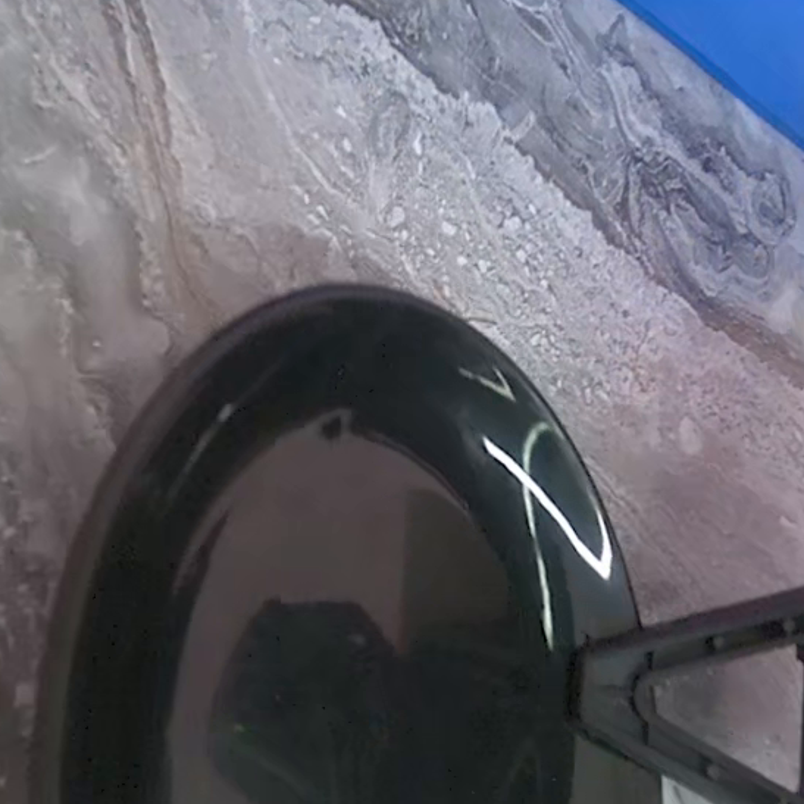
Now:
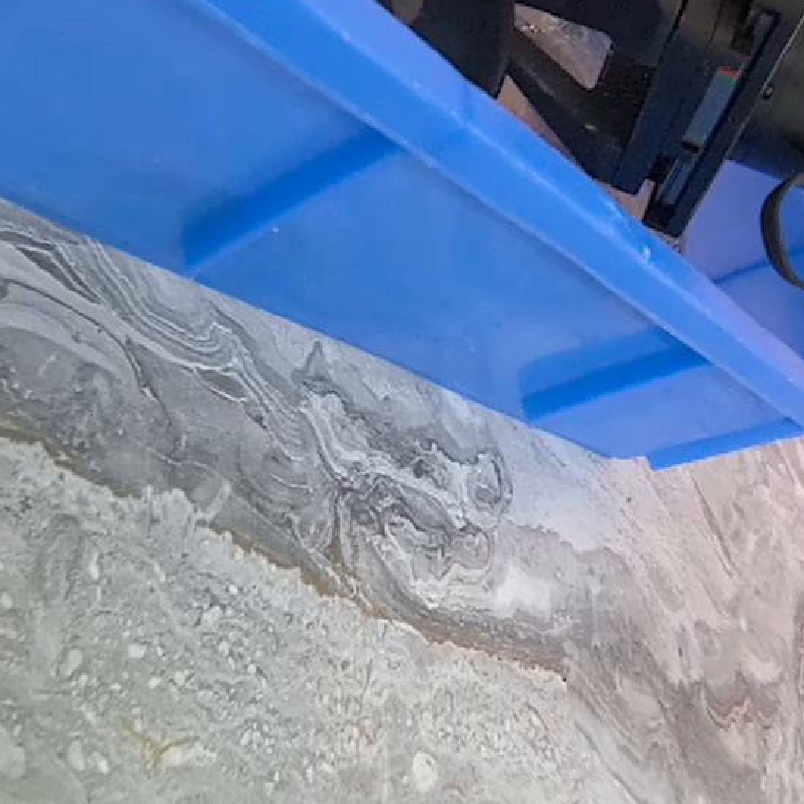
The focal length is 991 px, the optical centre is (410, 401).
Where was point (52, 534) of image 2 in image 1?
[385, 103]
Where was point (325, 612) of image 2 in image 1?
[611, 260]
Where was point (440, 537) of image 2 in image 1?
[722, 234]
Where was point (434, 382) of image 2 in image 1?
[728, 89]
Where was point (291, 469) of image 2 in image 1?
[589, 122]
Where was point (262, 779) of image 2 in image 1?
[547, 380]
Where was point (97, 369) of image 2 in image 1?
out of view
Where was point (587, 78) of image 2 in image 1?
out of view
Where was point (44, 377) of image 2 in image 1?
out of view
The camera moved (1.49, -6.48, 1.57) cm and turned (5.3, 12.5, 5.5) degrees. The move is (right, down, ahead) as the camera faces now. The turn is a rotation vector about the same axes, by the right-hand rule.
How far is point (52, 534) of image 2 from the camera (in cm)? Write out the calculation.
In image 1: (385, 103)
Lens distortion: small, but non-square pixels can throw off triangulation
Depth ~ 20.4 cm
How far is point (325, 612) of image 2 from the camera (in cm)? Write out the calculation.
In image 1: (611, 260)
Lens distortion: small, but non-square pixels can throw off triangulation
Depth ~ 25.9 cm
